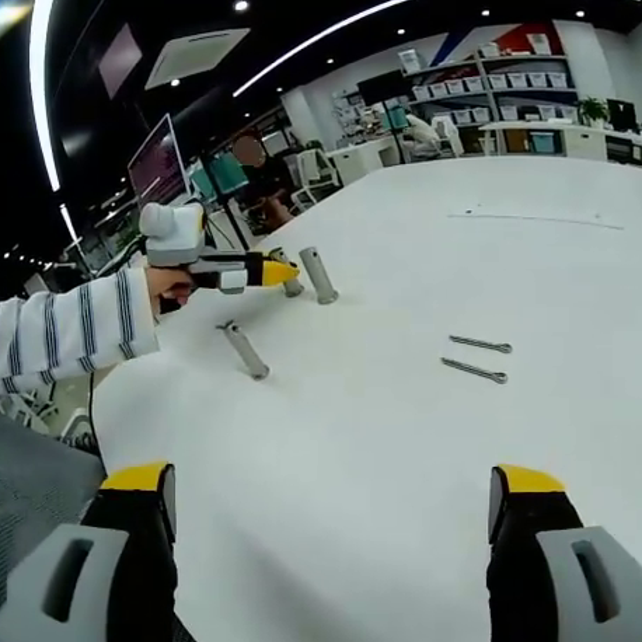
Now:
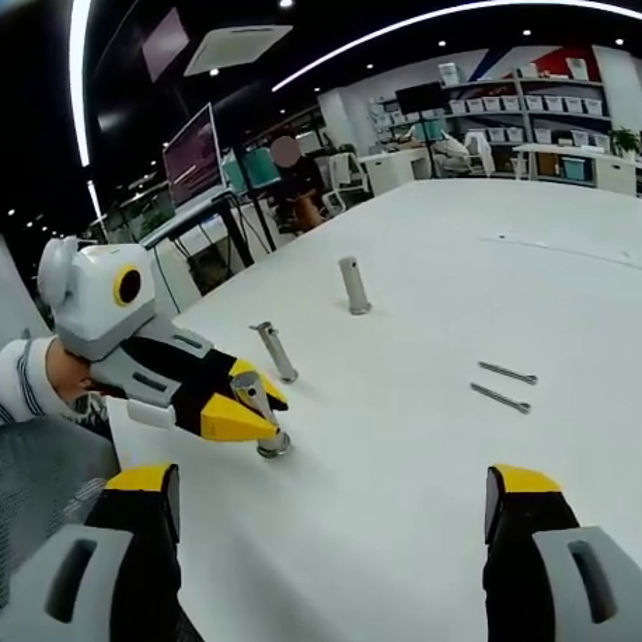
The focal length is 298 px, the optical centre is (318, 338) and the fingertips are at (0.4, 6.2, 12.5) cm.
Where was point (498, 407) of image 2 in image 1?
[472, 380]
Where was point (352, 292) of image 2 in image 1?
[317, 282]
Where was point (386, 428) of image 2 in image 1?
[359, 413]
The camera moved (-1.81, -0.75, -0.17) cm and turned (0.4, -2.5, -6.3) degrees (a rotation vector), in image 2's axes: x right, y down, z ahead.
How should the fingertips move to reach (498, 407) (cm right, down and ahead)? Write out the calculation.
Match in image 1: (472, 380)
Lens distortion: too large to triangulate
Depth by eye ~ 18.1 cm
Right of the camera ~ 12.9 cm
Down from the camera ~ 5.0 cm
Offset = (right, down, depth) - fingertips = (12.9, 5.0, 18.1) - (0.4, 6.2, 12.5) = (12.5, -1.2, 5.6) cm
If I closed now, would that point be between the fingertips? no
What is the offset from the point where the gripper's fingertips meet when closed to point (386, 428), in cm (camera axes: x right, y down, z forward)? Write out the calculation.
Match in image 1: (359, 413)
Lens distortion: too large to triangulate
Depth by eye ~ 20.5 cm
Right of the camera ~ 4.9 cm
Down from the camera ~ 6.5 cm
Offset = (right, down, depth) - fingertips = (4.9, 6.5, 20.5) - (0.4, 6.2, 12.5) = (4.5, 0.3, 8.0) cm
If I closed now, would that point be between the fingertips? no
